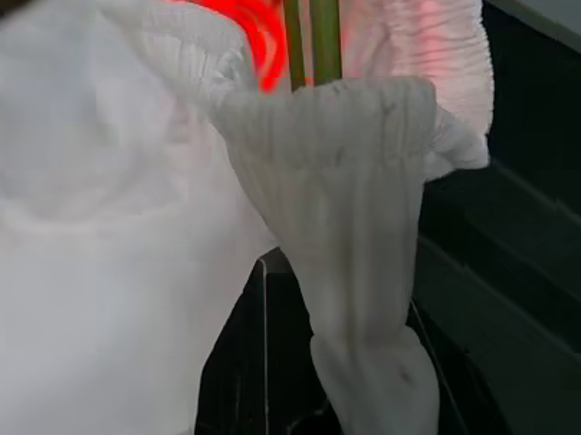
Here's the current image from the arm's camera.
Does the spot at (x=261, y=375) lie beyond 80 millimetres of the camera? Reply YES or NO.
NO.
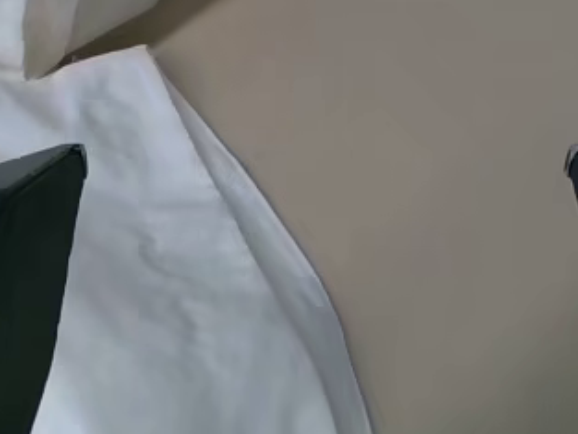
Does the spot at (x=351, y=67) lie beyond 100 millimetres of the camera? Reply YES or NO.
YES.
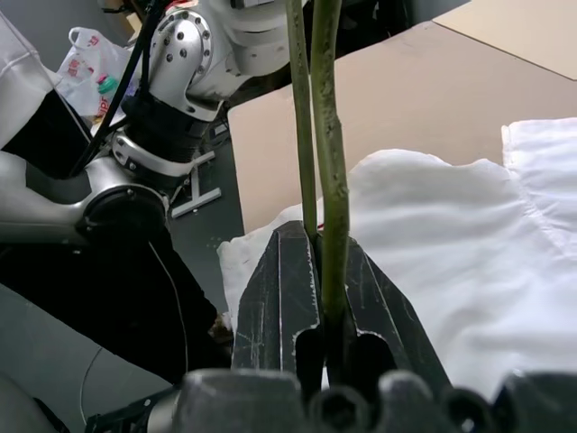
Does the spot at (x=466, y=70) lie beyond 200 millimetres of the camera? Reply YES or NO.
YES.
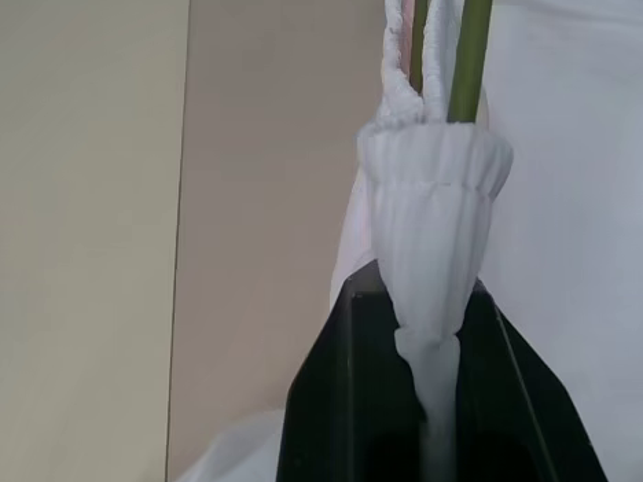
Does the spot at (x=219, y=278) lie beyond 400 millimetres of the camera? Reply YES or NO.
NO.
